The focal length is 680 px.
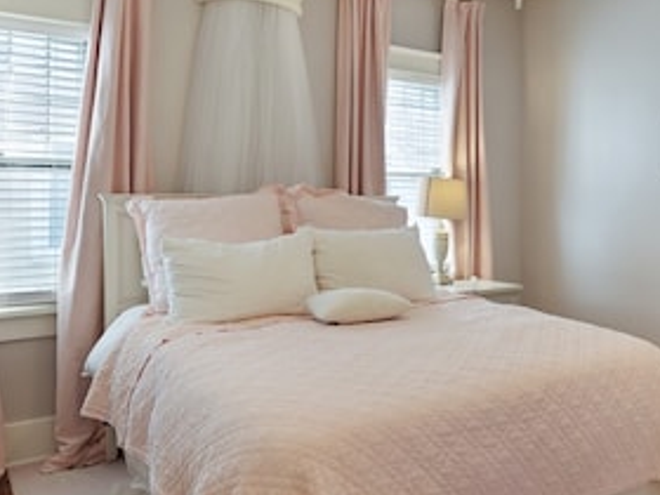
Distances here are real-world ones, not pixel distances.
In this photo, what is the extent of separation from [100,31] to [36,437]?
184 centimetres

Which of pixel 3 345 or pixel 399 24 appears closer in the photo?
pixel 3 345

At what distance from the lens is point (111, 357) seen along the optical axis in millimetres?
2878

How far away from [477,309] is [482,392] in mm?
1066

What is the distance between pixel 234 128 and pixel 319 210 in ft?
2.01

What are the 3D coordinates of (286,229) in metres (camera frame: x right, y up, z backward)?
(-0.18, 0.09, -3.39)

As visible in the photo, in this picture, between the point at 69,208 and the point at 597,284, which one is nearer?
the point at 69,208

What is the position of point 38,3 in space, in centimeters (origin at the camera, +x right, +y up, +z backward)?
(-124, 109, -334)

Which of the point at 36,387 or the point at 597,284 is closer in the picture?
the point at 36,387

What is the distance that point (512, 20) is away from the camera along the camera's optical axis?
4634mm

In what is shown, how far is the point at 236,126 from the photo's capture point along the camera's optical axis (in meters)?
3.61

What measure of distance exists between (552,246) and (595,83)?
1.15 meters

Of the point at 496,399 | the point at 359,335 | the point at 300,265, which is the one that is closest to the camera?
the point at 496,399

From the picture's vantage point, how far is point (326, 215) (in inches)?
136

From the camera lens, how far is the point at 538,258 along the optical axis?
183 inches

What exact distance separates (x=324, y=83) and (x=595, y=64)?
174 cm

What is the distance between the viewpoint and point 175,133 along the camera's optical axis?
3.66 metres

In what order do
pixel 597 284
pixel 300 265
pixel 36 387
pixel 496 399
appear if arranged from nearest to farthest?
pixel 496 399
pixel 300 265
pixel 36 387
pixel 597 284

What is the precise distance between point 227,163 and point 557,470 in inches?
92.3

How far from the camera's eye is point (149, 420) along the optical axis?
2303 millimetres

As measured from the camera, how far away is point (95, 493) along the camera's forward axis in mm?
3051

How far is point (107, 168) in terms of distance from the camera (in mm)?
3373

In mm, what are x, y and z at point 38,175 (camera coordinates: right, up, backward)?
(-1269, 340, -3481)
